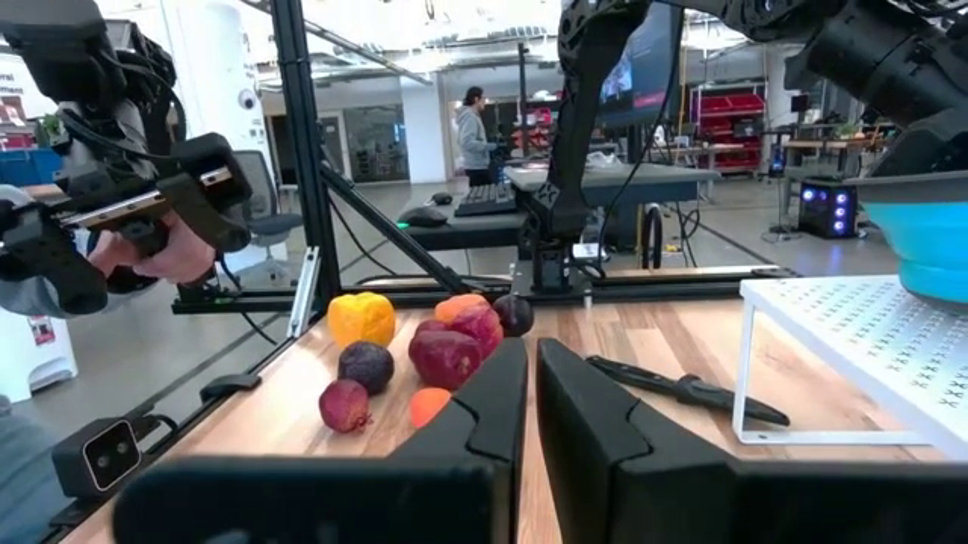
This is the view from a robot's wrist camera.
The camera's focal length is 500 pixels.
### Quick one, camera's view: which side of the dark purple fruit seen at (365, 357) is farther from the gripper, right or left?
left

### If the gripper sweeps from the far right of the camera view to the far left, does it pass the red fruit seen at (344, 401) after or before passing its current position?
after

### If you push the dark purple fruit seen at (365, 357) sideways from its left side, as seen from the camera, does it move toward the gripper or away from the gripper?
toward the gripper

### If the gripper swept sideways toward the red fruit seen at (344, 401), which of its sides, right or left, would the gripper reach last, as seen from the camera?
left

